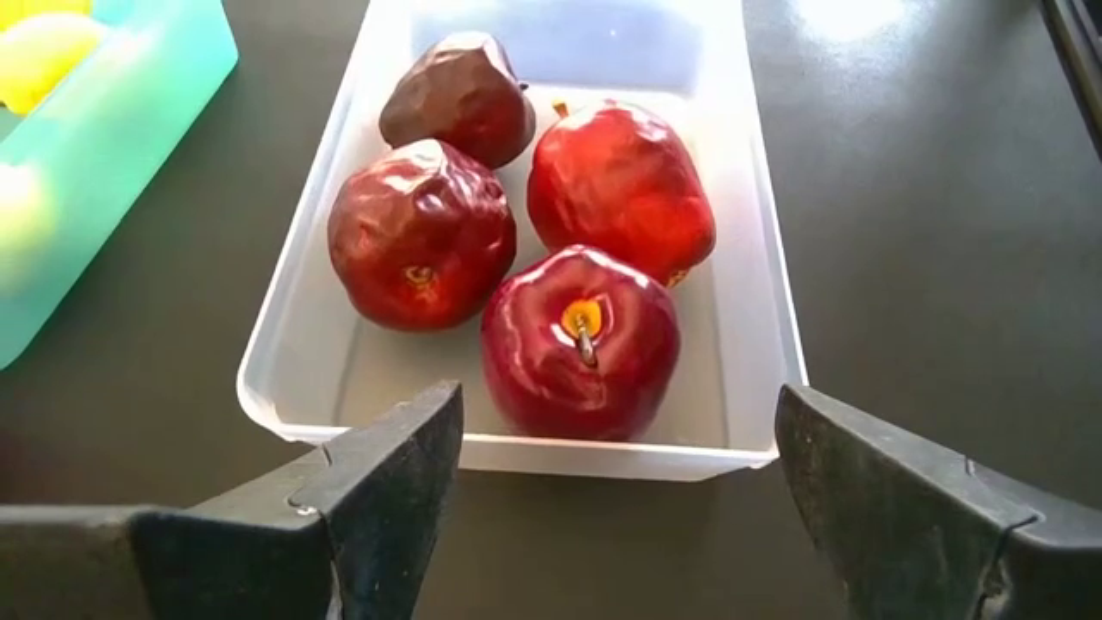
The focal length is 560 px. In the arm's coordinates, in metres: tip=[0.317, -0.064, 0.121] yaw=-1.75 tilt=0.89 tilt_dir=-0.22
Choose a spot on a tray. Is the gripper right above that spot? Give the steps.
Tray: at (519, 452)
Where the gripper would land: (567, 532)
Offset right in the picture ≈ -0.019 m
Offset up in the picture ≈ 0.019 m
Picture right, in the arm's axes = (cos(yaw), sin(yaw)) = (cos(-1.75), sin(-1.75)) = (-0.178, -0.984)
Picture up, in the arm's axes = (-sin(yaw), cos(yaw)) = (0.984, -0.178)
Move = offset right * picture right + offset up * picture up = -0.019 * (-0.178, -0.984) + 0.019 * (0.984, -0.178) = (0.022, 0.015) m
Target = tip + move = (0.317, -0.064) + (0.022, 0.015) = (0.339, -0.049) m
Distance to move = sqrt(0.022^2 + 0.015^2) = 0.027 m
Lined up (within 0.02 m)? 0.027 >= 0.02, so no
